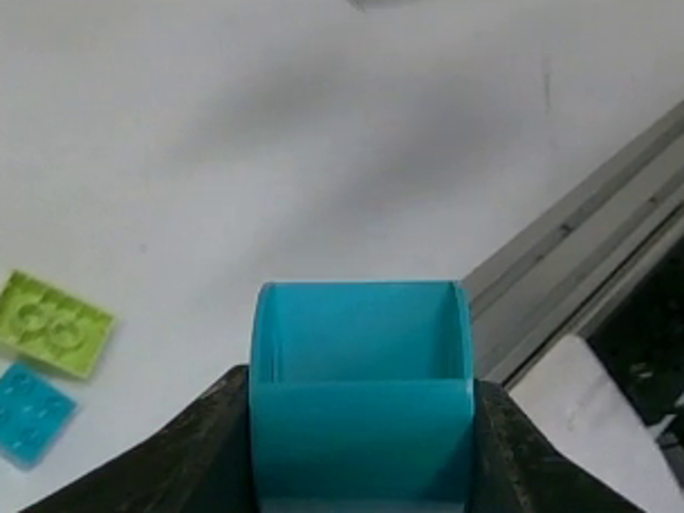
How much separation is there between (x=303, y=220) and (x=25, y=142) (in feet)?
0.467

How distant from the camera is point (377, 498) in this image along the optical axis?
0.127 metres

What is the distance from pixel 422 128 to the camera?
53.8 cm

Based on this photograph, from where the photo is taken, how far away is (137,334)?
0.414 metres

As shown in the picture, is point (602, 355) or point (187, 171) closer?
point (187, 171)

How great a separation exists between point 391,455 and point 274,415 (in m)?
0.018

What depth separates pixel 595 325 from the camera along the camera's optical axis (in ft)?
1.765

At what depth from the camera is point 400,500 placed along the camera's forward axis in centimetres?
12.7

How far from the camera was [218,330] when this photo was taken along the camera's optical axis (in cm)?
43.2

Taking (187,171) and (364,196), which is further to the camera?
(364,196)

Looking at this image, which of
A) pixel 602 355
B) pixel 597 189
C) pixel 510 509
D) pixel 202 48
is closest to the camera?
pixel 510 509

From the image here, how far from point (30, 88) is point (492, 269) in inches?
10.76

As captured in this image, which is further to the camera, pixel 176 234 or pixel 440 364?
pixel 176 234

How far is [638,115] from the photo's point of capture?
0.641 meters

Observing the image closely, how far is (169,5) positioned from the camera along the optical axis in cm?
48.4

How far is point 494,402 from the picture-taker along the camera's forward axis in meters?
0.126

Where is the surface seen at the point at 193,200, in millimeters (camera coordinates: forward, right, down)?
(451, -74, -28)

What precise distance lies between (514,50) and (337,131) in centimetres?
16.7

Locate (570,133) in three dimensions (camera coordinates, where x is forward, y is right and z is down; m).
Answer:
(0.600, 0.158, -0.084)

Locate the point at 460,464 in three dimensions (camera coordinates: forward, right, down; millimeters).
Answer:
(126, 17, 30)

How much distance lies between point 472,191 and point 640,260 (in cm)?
13.8

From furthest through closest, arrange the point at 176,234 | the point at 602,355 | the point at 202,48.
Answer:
1. the point at 602,355
2. the point at 202,48
3. the point at 176,234

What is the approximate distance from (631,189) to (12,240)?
426 mm
